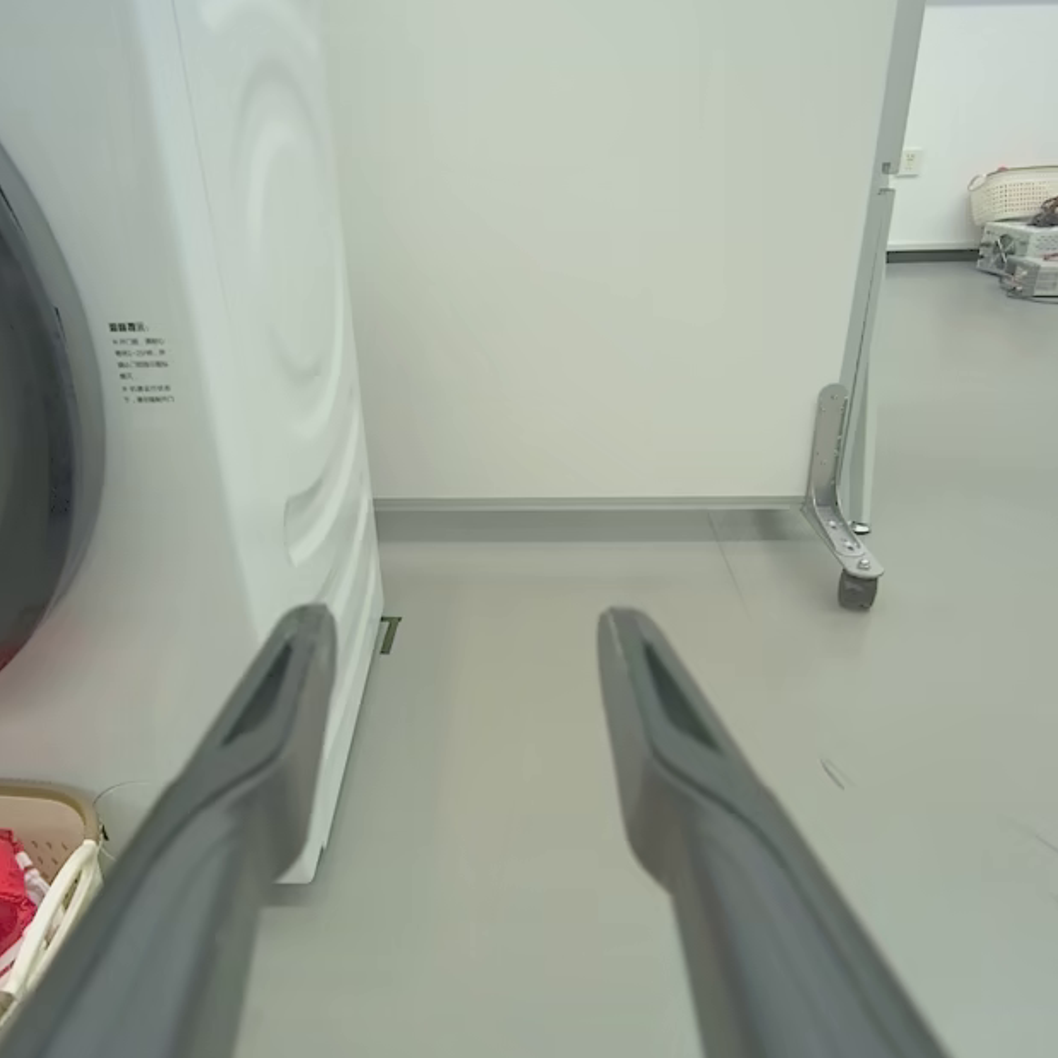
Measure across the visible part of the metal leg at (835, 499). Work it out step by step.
Actual span ≈ 26.4 cm
Edges: (818, 402), (855, 609)
Apparent span = √((855 - 818)² + (609 - 402)²) = 210 px
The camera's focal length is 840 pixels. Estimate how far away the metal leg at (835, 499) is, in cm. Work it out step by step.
Distance = focal length · actual span / apparent span = 840 · 26.4 / 210 = 105.6 cm
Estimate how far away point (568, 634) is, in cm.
101.4
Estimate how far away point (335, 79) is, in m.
0.917
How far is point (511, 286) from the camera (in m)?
1.005
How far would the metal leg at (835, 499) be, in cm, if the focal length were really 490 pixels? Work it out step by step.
Distance = focal length · actual span / apparent span = 490 · 26.4 / 210 = 61.6 cm
